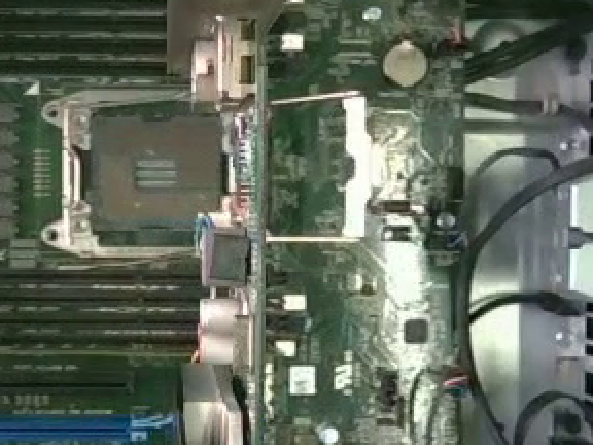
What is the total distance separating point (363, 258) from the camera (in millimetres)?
383

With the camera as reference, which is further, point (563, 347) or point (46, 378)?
point (563, 347)

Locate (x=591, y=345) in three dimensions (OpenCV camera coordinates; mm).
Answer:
(138, 58, 402)

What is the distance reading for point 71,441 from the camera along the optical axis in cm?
35.6

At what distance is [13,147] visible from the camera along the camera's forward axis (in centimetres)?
35.4

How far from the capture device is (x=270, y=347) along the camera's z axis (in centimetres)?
36.5

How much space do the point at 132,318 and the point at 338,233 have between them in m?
0.102

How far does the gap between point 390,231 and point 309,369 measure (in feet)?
0.241

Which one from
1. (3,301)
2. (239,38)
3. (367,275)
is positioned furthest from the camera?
(367,275)

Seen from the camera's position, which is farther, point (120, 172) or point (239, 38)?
point (120, 172)

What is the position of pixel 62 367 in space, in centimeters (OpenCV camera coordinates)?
(-10.6, 6.6, 35.6)

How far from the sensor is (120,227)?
36.1 centimetres

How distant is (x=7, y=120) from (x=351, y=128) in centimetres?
15.1

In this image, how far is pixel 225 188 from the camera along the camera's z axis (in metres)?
0.368

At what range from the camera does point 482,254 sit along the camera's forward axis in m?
0.399

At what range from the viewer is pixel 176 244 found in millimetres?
366

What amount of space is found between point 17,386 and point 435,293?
19.7cm

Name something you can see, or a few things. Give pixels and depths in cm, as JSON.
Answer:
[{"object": "gpu", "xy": [225, 375], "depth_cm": 15.4}]
